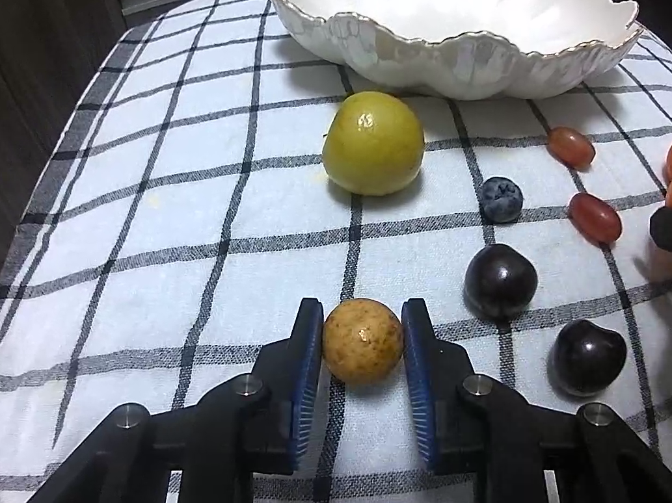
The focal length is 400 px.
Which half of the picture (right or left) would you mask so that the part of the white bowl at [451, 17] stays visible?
left
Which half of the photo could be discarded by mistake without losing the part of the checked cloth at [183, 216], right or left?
right
